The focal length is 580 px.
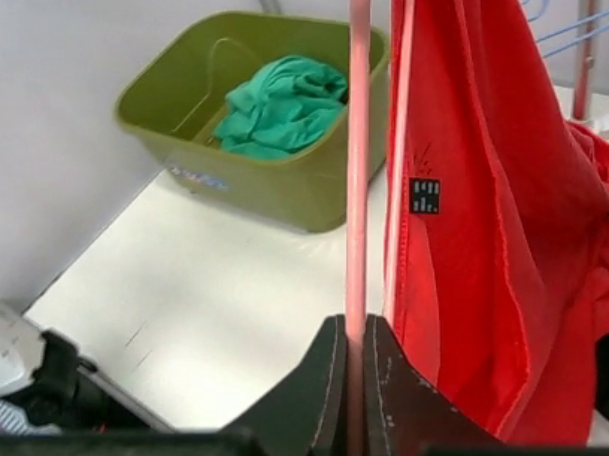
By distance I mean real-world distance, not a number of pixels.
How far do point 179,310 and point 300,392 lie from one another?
29.90 inches

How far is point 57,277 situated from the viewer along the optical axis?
0.99 metres

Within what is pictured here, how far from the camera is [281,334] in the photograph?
744 millimetres

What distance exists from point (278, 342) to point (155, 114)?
43.6cm

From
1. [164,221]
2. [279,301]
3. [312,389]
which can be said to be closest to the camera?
[312,389]

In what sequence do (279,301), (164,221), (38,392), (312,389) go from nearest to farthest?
(312,389) < (38,392) < (279,301) < (164,221)

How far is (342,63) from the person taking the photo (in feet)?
2.93

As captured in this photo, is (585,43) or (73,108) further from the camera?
(73,108)

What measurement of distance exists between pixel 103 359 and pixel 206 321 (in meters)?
0.15

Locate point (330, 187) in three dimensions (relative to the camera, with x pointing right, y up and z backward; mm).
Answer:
(35, 52, -757)

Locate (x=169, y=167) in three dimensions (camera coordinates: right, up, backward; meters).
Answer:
(-0.200, 0.090, -0.901)

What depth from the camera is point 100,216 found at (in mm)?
1052

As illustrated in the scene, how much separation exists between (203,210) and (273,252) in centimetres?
16.7

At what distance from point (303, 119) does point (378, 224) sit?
17.6 centimetres

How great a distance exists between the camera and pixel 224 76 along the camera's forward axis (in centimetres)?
102.7

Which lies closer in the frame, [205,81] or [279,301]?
[279,301]

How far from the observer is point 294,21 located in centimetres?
89.2

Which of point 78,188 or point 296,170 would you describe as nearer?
point 296,170

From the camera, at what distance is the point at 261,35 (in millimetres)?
953

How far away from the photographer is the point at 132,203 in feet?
3.31

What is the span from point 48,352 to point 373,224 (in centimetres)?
42.8

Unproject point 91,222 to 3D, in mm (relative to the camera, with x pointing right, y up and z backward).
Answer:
(-364, 8, -1044)

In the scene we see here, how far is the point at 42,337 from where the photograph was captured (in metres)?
0.66
